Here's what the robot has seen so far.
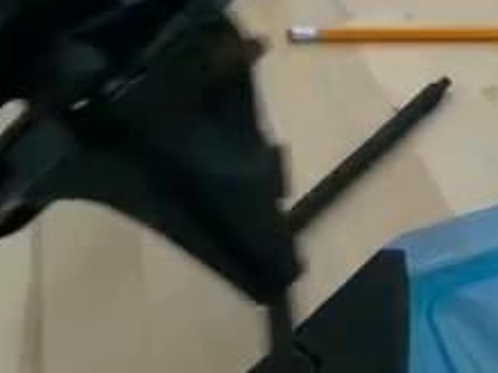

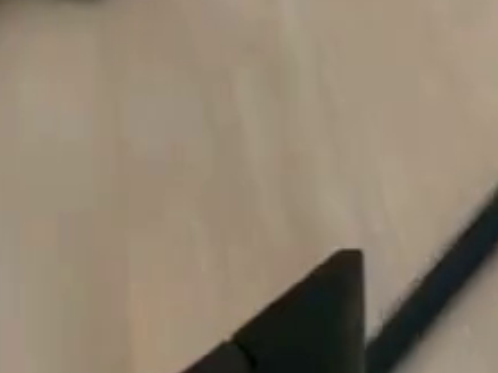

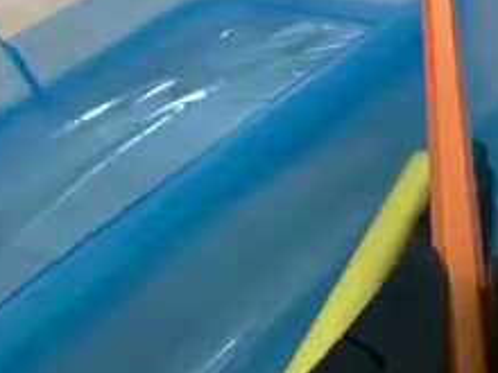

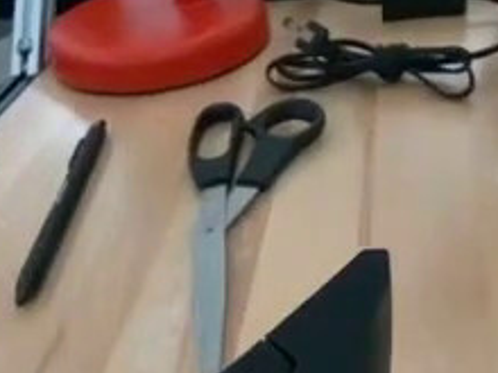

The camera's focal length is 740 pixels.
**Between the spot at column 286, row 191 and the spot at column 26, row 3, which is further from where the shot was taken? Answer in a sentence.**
I'd go with the spot at column 26, row 3.

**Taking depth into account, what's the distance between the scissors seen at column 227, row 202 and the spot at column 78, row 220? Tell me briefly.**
Best guess: 7.2 centimeters.

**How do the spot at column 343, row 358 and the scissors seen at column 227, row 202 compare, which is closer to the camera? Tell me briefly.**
The spot at column 343, row 358, it seems.

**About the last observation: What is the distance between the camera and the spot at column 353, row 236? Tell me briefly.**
Roughly 31.6 centimeters.

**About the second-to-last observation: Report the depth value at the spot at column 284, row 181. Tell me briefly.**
19.5 centimeters from the camera.

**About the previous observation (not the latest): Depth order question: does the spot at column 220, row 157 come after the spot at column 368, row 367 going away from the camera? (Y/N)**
Y

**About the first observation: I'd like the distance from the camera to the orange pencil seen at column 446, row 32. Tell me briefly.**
Estimated at 41.0 centimeters.

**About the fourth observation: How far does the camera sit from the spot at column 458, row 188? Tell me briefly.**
Around 32.9 centimeters.

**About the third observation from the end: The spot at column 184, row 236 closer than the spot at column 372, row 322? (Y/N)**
N

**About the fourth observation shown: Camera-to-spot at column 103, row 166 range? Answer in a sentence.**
I'd estimate 40.5 centimeters.

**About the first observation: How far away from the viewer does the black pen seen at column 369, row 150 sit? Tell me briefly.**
35.9 centimeters from the camera.

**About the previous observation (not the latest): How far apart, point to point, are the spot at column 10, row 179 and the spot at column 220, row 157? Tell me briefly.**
Approximately 6.7 centimeters.

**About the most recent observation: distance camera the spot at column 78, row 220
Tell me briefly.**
Roughly 36.6 centimeters from the viewpoint.

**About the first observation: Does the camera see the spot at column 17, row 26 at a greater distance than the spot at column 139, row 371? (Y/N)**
N

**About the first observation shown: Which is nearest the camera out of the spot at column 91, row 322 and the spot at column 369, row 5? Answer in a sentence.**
The spot at column 91, row 322 is nearer.

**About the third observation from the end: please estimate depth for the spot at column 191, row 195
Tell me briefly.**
About 23.6 centimeters from the camera.

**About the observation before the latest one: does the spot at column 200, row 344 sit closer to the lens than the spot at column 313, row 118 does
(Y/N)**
Y

